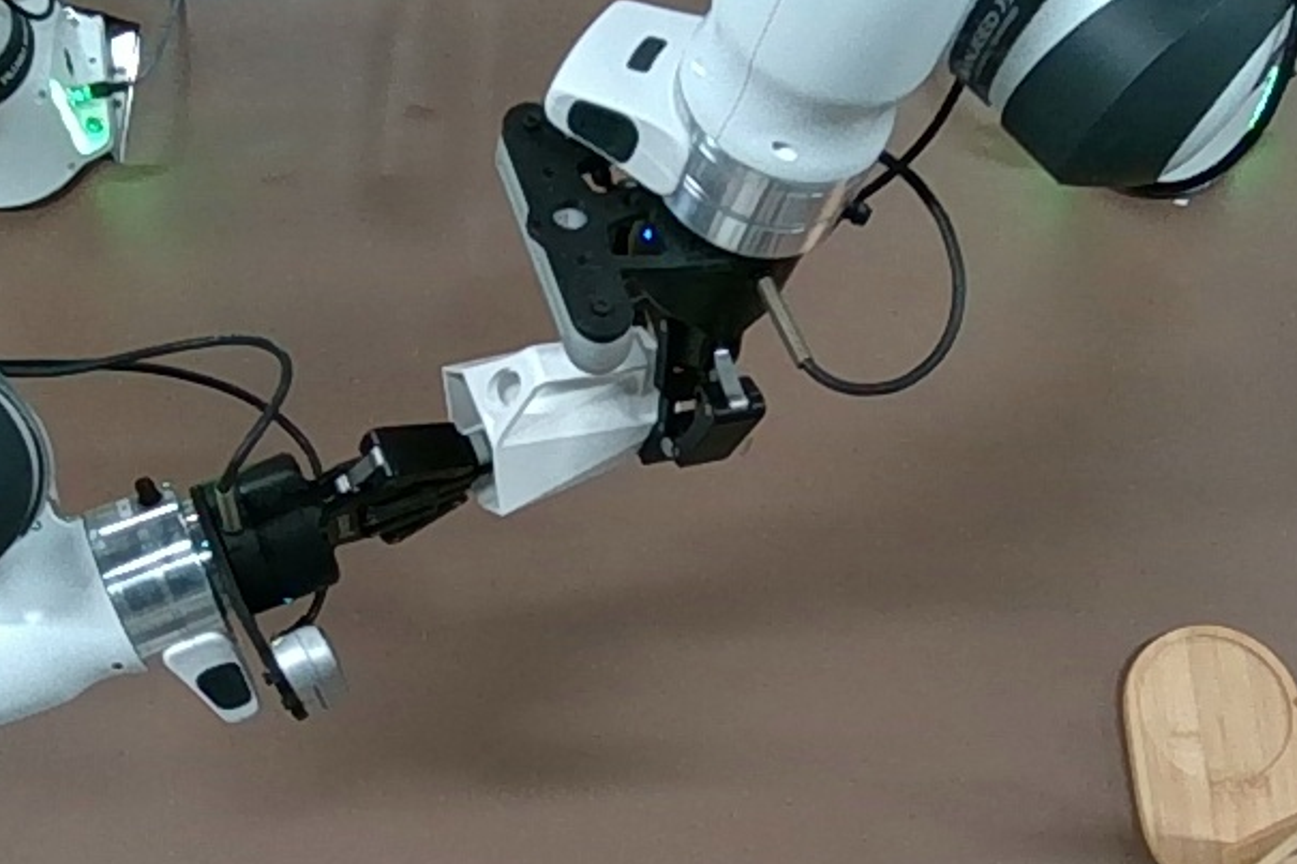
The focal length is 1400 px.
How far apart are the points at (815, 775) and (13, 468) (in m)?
0.683
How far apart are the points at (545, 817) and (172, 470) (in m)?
0.446
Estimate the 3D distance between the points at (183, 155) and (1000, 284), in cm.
76.8
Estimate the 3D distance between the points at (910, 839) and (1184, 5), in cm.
70.7
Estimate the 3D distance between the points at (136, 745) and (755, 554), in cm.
52.7
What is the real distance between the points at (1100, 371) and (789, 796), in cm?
47.6
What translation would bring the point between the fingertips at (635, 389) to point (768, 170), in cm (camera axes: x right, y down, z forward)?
4.1, -4.5, -22.4
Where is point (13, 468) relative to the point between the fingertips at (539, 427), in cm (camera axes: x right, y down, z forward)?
-22.1, 4.2, -16.9
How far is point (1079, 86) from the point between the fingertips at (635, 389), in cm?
30.0
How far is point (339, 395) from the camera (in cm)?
122.7
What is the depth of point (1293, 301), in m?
1.243
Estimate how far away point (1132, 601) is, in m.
1.142
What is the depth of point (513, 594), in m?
1.160
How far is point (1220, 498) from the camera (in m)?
1.174
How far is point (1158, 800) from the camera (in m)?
1.075
